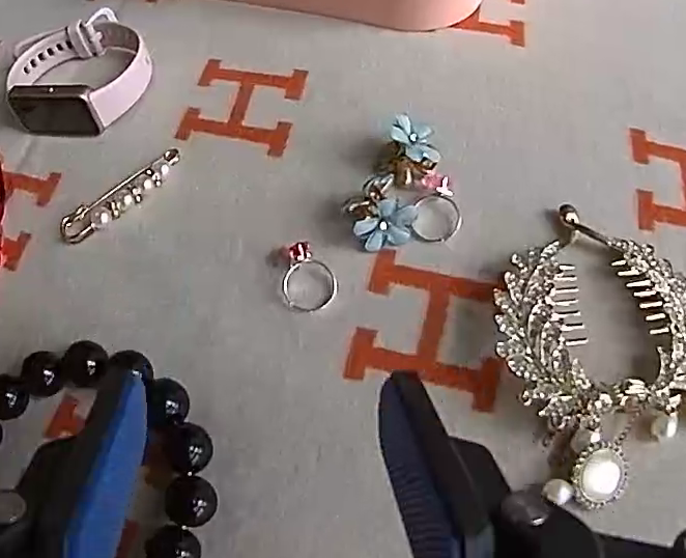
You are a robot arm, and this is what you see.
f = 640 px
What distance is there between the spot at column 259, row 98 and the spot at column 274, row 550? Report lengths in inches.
about 6.5 inches
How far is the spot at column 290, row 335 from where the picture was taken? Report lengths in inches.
about 7.7 inches
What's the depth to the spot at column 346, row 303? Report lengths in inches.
about 7.8 inches
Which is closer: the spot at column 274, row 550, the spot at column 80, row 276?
the spot at column 274, row 550
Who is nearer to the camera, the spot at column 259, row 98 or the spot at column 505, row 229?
the spot at column 505, row 229
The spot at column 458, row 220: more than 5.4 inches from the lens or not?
yes
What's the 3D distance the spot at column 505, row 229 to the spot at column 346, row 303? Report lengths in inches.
about 2.3 inches
